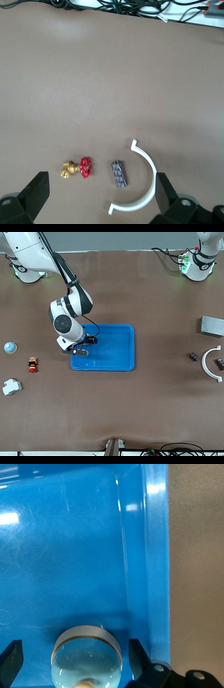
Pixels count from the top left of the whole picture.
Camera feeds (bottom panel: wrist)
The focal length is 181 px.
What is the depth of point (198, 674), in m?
0.095
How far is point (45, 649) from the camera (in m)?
0.173
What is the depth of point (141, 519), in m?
0.109
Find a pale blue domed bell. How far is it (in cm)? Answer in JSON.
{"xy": [86, 657], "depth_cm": 13.7}
